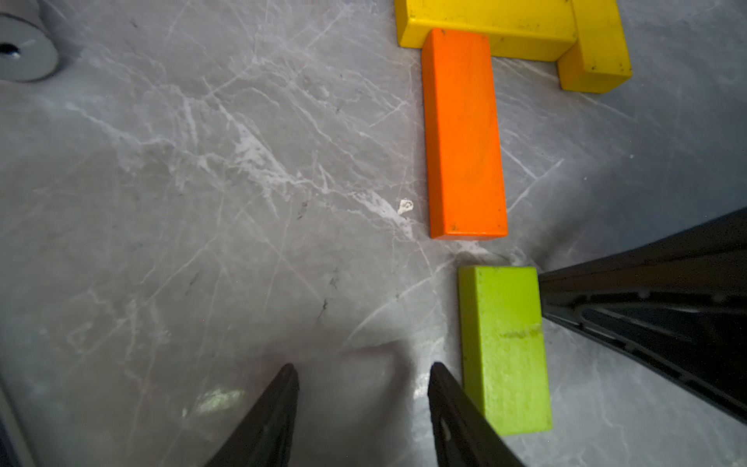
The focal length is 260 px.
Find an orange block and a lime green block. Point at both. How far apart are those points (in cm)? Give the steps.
Orange block: pixel (463, 141), depth ≈ 11.2 cm
Lime green block: pixel (507, 386), depth ≈ 10.0 cm
Difference across the image ≈ 9.2 cm
Depth difference = 11.2 − 10.0 = 1.2 cm
Straight-line distance = √(difference across the image² + depth difference²) = √(9.2² + 1.2²) = 9.3 cm
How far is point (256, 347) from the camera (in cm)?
9.9
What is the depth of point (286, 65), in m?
0.119
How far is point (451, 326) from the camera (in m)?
0.113
